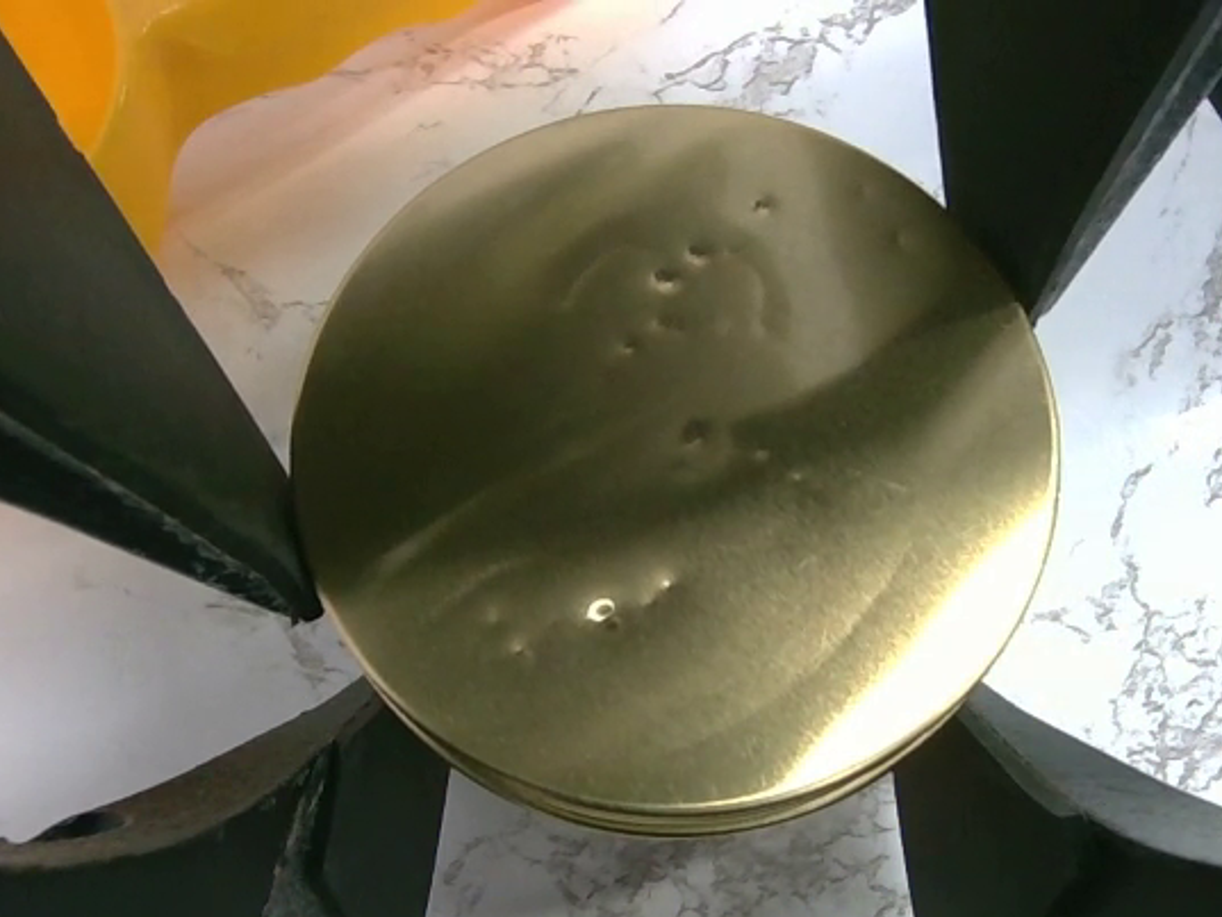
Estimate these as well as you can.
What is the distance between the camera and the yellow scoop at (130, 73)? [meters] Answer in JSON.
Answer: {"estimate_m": 0.132}
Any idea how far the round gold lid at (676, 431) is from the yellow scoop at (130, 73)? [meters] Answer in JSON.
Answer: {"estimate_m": 0.108}
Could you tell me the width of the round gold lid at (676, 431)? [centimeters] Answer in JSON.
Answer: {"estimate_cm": 8.0}
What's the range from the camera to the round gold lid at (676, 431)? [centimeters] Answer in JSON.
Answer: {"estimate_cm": 9.3}
